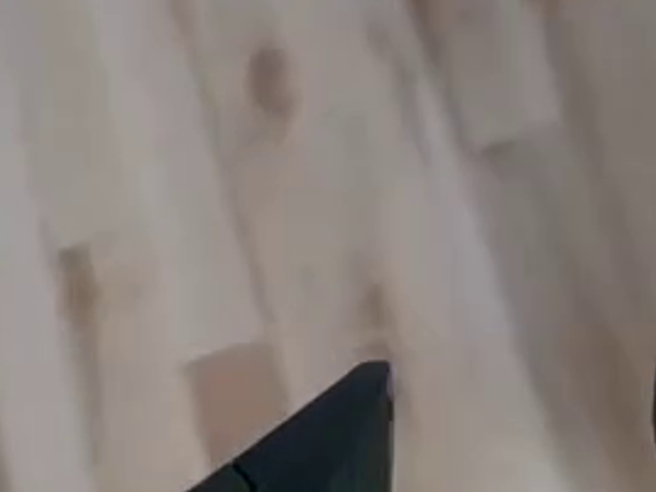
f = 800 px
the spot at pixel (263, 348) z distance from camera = 0.324 m
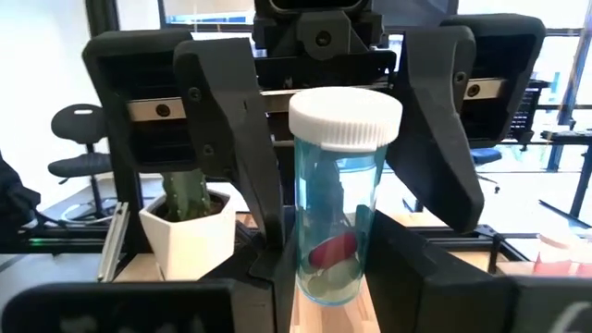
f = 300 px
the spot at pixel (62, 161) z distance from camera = 2.102 m
